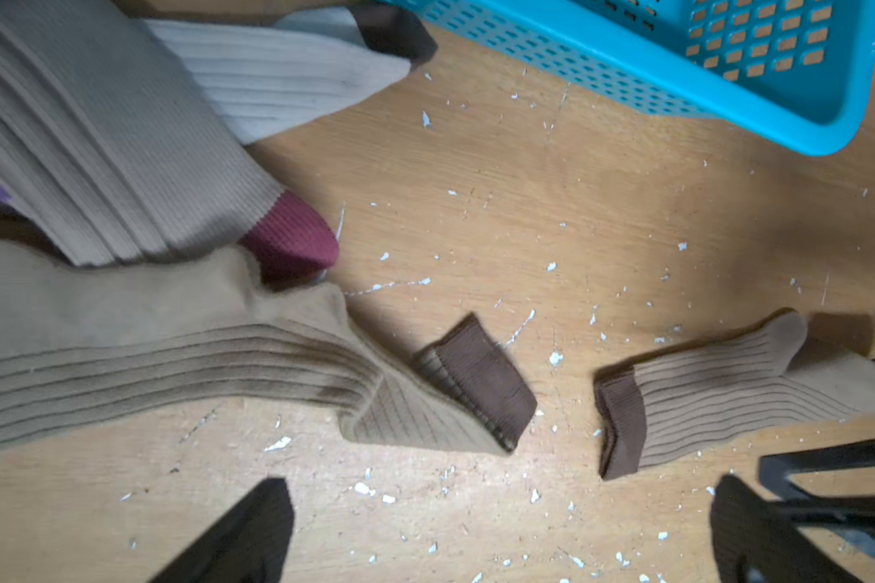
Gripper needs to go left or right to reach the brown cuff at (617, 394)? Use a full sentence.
To bring the tool in line with the brown cuff at (617, 394), nudge it right.
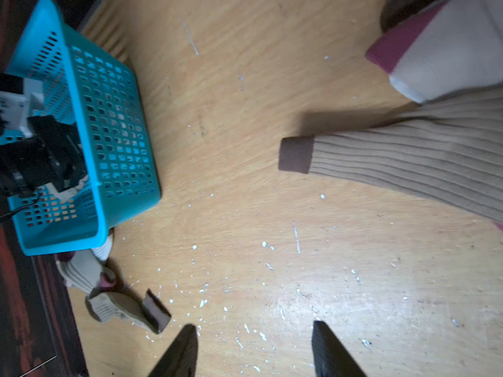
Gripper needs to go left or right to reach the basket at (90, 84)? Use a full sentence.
To bring the tool in line with the basket at (90, 84), nudge it left.
